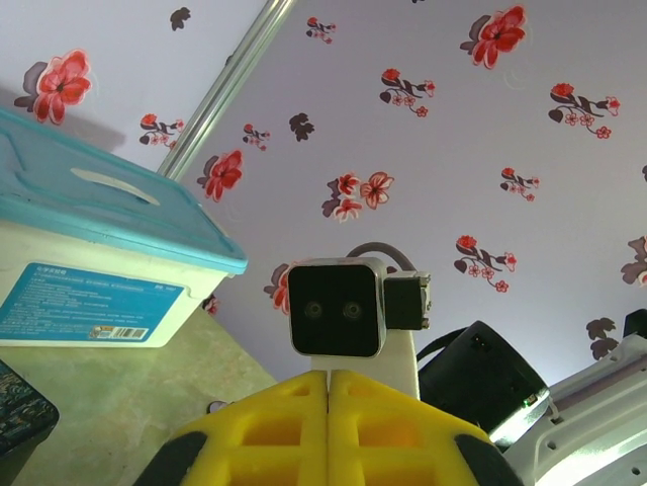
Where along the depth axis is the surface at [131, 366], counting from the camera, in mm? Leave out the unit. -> 511
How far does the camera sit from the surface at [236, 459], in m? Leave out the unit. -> 0.058
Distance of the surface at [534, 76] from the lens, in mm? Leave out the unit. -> 677
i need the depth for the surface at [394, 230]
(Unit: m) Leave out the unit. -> 0.731
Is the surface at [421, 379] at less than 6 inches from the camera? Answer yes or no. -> no
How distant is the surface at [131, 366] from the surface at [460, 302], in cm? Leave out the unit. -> 52.3
